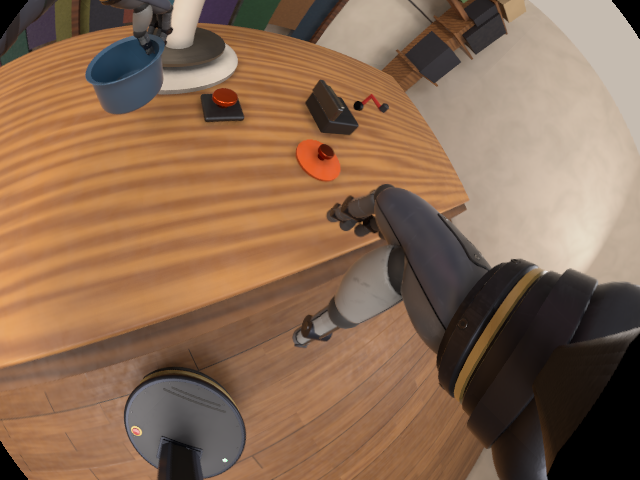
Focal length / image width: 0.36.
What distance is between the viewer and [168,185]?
1.246 ft

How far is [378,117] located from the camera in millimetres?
945

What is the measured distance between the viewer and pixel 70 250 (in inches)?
9.15

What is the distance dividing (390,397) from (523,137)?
122.20 inches

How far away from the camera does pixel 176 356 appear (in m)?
0.856

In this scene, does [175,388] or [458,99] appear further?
[458,99]

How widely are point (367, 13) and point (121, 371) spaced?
3139mm

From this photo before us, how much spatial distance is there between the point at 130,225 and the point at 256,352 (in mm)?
986

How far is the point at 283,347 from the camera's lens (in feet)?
3.825

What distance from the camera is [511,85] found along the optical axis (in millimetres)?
1601

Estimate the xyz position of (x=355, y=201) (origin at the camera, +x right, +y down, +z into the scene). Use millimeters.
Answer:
(26, -28, 164)

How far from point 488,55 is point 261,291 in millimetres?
3563

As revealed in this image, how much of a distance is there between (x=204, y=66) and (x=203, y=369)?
1262 mm

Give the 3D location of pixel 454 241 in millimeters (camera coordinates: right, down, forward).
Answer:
(56, 1, 83)

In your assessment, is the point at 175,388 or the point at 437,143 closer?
the point at 175,388

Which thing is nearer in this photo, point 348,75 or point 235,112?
point 235,112

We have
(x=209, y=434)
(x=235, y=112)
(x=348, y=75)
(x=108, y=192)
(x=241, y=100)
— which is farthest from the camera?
(x=348, y=75)

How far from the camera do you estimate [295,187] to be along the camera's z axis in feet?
1.792

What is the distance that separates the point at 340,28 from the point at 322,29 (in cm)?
39.8

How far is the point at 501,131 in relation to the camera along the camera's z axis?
1949 mm

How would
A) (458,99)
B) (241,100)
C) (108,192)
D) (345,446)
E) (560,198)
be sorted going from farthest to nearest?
(458,99) > (560,198) > (345,446) > (241,100) > (108,192)

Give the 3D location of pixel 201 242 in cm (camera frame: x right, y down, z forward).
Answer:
(-22.2, 0.5, 38.8)

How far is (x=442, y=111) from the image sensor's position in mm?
2479
